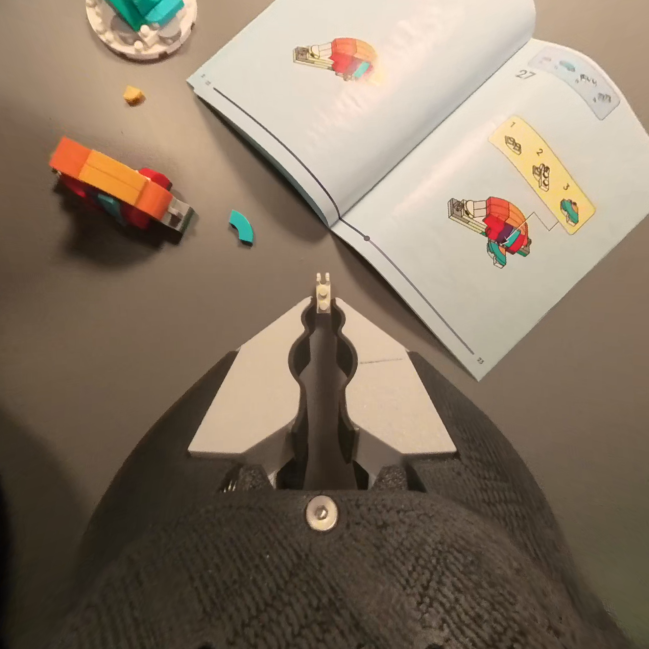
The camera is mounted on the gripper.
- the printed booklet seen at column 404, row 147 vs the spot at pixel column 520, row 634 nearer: spot at pixel column 520, row 634
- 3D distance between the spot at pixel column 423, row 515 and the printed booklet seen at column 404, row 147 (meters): 0.18
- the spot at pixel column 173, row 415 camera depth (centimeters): 7
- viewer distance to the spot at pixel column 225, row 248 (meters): 0.16
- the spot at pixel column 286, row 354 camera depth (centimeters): 9
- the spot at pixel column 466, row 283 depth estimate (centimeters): 16
